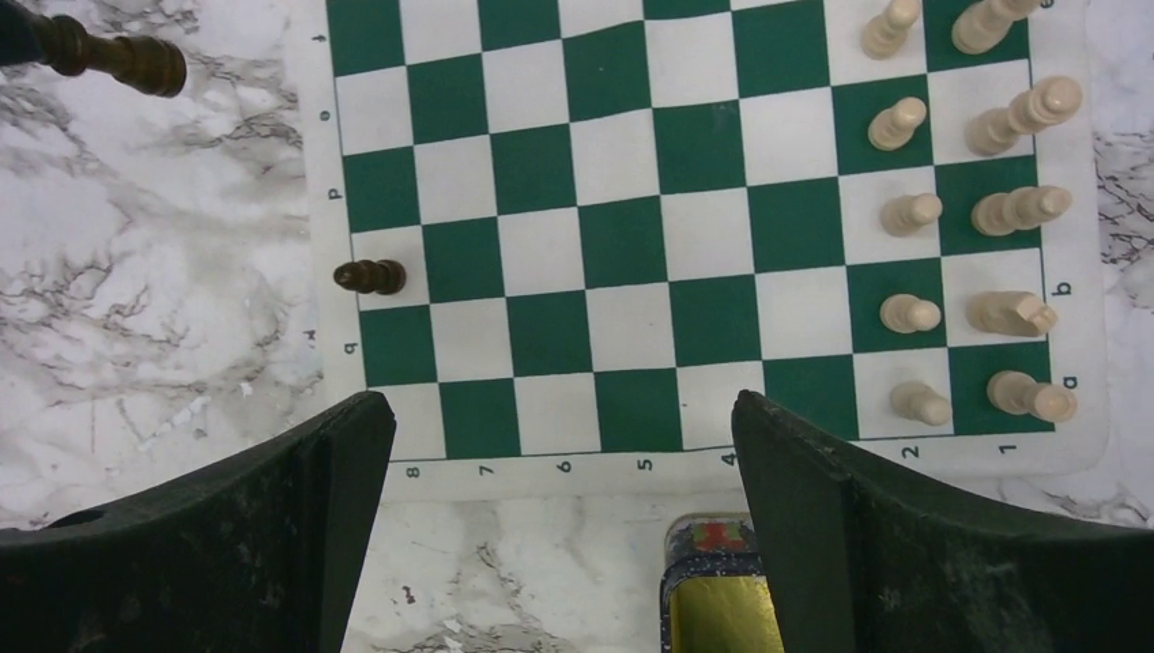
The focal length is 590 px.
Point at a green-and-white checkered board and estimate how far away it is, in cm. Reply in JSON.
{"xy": [611, 170], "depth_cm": 25.9}
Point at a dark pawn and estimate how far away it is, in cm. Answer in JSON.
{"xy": [366, 278], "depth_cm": 24.9}
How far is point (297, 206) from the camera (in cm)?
28.8
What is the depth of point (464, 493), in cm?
28.1
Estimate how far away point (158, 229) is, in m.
0.302
